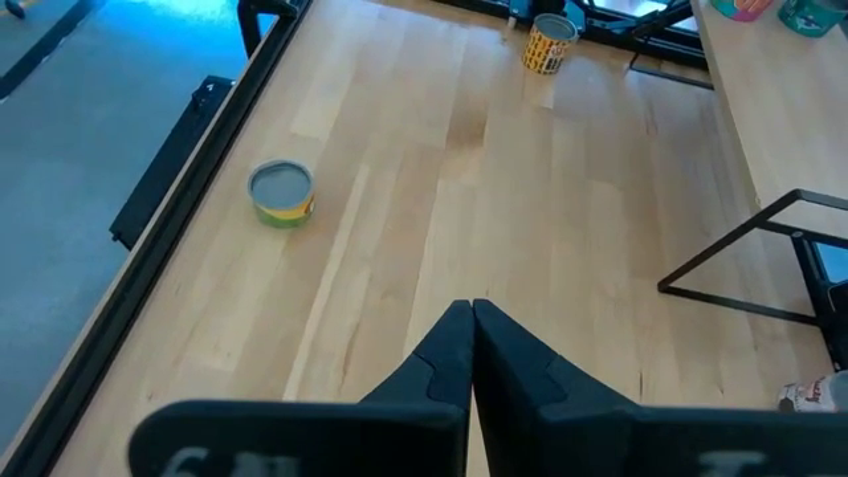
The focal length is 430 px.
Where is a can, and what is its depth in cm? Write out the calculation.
Position in the image: (281, 191)
Endpoints: (280, 160), (280, 227)
Apparent size = 227 − 160 = 67 px
True size ≈ 7.1 cm
Distance from the camera = focal length × true size / apparent size = 430 × 7.1 / 67 = 45.6 cm
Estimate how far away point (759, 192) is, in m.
0.377
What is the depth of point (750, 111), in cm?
43.6
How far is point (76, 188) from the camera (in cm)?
135.7
